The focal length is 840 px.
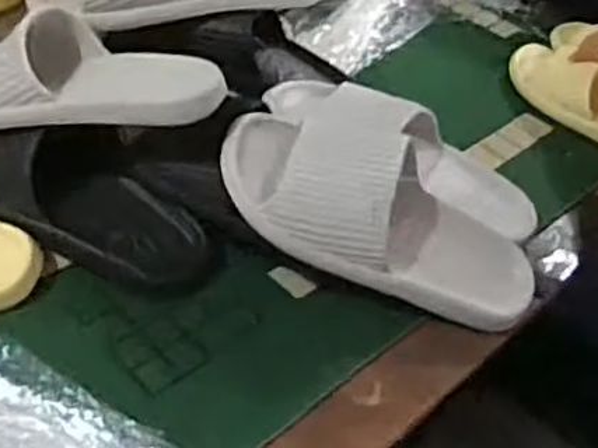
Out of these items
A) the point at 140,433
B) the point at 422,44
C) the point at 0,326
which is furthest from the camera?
the point at 422,44

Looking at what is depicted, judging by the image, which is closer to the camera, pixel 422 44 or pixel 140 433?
pixel 140 433

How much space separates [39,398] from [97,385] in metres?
0.042

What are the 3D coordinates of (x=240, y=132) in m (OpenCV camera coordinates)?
(-0.050, -0.079, 0.722)

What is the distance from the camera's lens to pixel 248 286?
0.738 meters

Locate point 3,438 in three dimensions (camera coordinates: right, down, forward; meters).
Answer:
(-0.204, 0.148, 0.588)

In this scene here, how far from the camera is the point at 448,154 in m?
0.852

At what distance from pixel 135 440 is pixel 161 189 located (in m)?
0.234

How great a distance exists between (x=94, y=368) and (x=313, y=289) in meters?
0.197

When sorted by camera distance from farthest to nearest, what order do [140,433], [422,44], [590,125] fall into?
[422,44], [590,125], [140,433]

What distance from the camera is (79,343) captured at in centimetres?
67.1

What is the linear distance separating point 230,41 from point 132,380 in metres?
0.353

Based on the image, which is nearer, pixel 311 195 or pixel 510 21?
pixel 311 195

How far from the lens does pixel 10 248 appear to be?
0.704 metres

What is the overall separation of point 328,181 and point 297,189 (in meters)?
0.026

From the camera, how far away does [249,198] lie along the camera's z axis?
702 mm

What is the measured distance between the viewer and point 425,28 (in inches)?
43.17

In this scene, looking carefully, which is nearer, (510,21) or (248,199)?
(248,199)

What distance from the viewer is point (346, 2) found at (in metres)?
1.114

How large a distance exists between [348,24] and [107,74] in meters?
0.448

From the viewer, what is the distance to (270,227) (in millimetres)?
692

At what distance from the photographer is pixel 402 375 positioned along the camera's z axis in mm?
685

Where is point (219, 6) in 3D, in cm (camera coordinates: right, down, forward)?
(-7.6, -20.9, 80.9)
